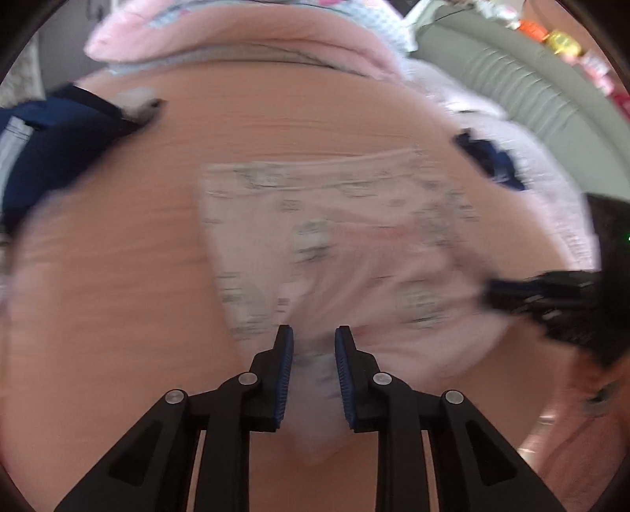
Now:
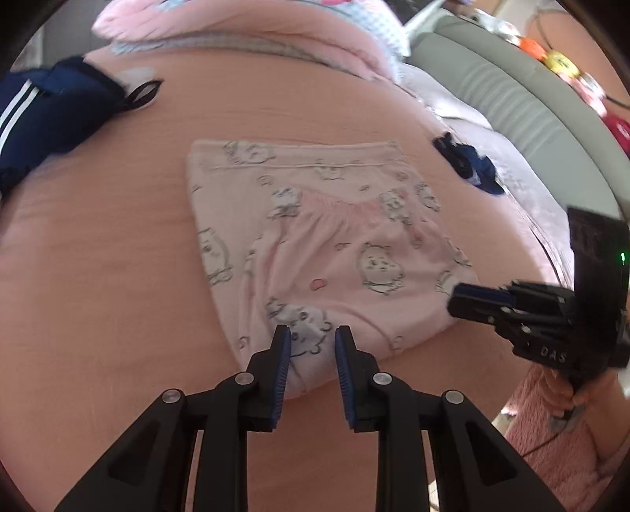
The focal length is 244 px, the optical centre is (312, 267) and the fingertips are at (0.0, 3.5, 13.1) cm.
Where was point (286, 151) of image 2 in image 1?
[306, 169]
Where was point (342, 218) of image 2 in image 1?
[375, 241]
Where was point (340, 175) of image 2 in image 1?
[368, 191]
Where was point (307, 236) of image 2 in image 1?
[339, 265]
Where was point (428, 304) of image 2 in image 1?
[471, 332]
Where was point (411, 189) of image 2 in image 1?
[443, 199]
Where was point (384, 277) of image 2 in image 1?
[425, 300]
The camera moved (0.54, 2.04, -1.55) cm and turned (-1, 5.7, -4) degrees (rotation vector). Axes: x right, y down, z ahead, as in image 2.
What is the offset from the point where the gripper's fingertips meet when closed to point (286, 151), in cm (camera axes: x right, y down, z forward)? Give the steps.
In image 1: (306, 169)
Lens distortion: too large to triangulate
Depth by eye ≈ 22.1 cm
Right of the camera ≈ -2.6 cm
Down from the camera ≈ -11.5 cm
Offset = (right, down, depth) - fingertips = (-2.6, -11.5, 22.1) - (0.0, 3.5, 13.1) = (-2.6, -15.0, 9.0) cm
Between the fingers? no
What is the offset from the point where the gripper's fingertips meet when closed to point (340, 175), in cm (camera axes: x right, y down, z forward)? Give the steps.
In image 1: (368, 191)
Lens distortion: too large to triangulate
Depth by eye ≈ 22.6 cm
Right of the camera ≈ 2.8 cm
Down from the camera ≈ -9.1 cm
Offset = (right, down, depth) - fingertips = (2.8, -9.1, 22.6) - (0.0, 3.5, 13.1) = (2.8, -12.6, 9.5) cm
Between the fingers? no
